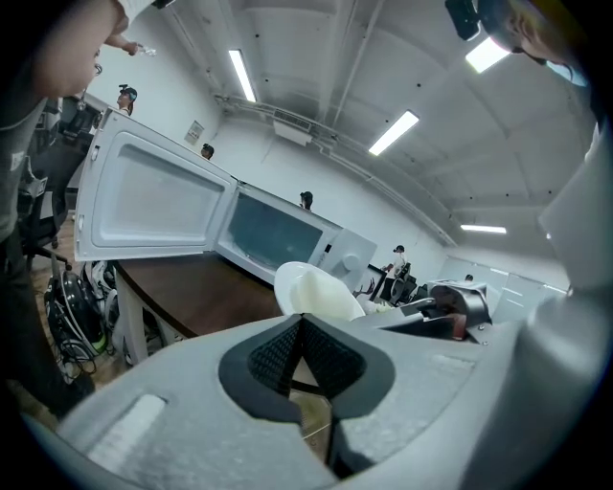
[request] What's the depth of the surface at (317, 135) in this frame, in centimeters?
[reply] roughly 292.4 cm
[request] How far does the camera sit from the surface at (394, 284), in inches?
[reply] roughly 95.4 in
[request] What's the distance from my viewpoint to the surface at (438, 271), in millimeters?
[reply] roughly 3721 mm
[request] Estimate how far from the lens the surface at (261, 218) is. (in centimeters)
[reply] roughly 43.2 cm
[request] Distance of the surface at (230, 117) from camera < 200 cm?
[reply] no
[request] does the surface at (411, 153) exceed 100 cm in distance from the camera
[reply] yes
